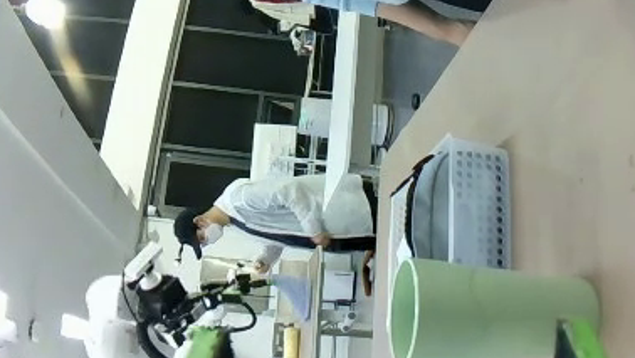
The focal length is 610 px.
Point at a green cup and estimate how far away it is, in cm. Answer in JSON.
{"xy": [452, 315], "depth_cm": 42.4}
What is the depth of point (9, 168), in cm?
294.6
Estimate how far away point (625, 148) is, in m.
0.45
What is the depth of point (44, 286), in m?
3.44
